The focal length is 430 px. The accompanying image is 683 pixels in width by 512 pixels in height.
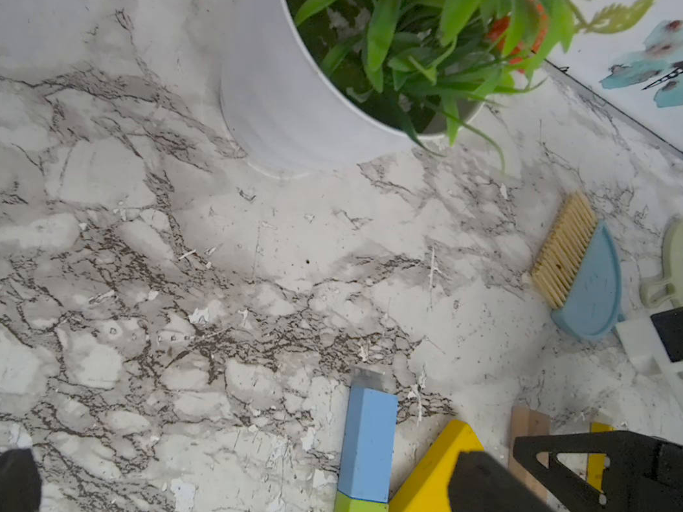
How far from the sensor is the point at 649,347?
12.89 inches

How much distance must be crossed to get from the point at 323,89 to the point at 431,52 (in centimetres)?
4.1

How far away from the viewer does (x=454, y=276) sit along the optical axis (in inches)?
14.97

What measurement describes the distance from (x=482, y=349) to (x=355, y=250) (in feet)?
0.454

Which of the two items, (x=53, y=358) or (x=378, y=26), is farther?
(x=53, y=358)

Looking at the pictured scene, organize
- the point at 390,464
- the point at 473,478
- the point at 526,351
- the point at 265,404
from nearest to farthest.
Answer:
the point at 473,478 < the point at 265,404 < the point at 390,464 < the point at 526,351

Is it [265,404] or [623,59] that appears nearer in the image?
[265,404]

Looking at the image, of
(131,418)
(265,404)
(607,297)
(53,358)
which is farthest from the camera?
(607,297)

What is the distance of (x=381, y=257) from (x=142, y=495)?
21.3cm

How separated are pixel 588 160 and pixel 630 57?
0.111 meters

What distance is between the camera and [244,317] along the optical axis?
0.268 meters

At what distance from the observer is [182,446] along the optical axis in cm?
23.8

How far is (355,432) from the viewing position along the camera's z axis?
11.64 inches

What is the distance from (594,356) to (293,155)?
36.8cm

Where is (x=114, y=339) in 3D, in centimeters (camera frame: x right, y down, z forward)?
(-12.4, 4.4, 22.0)

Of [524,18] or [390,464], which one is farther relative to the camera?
[390,464]

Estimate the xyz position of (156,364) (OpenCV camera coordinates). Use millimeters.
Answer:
(-104, 58, 233)

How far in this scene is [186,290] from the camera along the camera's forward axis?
0.247m

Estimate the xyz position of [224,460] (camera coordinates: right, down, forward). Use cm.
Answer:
(-6.9, 11.1, 25.2)

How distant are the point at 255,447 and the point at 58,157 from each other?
0.640ft

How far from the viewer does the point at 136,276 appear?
0.754ft

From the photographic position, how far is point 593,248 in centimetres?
48.6

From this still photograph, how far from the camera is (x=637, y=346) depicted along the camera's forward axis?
0.333 m
